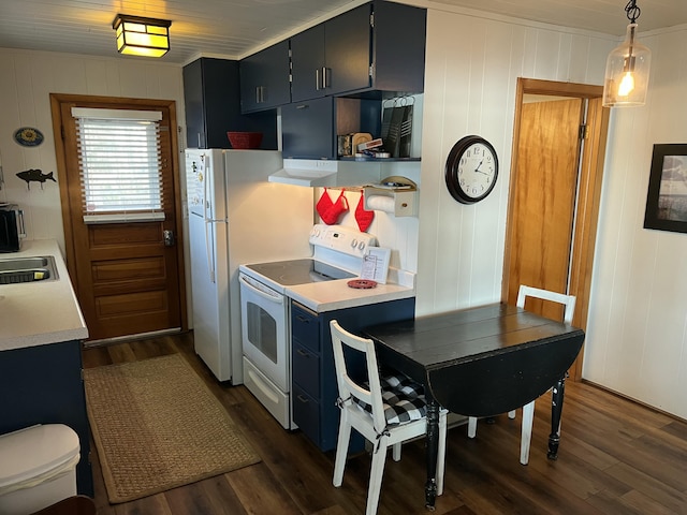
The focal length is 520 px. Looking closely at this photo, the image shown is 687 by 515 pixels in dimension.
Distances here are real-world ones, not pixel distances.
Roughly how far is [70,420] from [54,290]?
0.78m

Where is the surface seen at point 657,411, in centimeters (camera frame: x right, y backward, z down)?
(200, -334, 98)

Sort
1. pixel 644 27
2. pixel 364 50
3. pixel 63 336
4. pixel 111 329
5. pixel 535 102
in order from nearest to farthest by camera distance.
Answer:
1. pixel 63 336
2. pixel 364 50
3. pixel 644 27
4. pixel 535 102
5. pixel 111 329

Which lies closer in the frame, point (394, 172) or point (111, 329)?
point (394, 172)

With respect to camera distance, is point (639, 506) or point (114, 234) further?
point (114, 234)

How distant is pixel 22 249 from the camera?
372cm

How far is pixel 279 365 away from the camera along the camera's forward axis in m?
3.08

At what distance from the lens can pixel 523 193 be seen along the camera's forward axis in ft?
13.1

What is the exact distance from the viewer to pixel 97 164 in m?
4.23

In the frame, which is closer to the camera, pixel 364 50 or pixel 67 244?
pixel 364 50

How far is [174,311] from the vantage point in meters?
4.76

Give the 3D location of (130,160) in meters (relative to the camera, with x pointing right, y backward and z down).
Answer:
(-1.77, -4.34, -0.80)

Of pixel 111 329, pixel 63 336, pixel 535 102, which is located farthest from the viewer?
pixel 111 329

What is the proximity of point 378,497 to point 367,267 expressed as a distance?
1.26 m

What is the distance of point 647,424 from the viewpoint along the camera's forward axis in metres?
3.19

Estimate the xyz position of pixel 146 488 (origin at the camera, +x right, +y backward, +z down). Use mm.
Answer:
(-959, -2551, 1126)

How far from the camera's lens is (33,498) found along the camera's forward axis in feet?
6.02

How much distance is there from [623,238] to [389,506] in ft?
7.57

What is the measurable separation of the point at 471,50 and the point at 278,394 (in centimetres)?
222

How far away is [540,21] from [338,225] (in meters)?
1.71

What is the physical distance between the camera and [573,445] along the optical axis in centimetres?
294

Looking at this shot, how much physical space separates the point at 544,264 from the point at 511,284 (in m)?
0.36

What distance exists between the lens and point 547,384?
2557mm
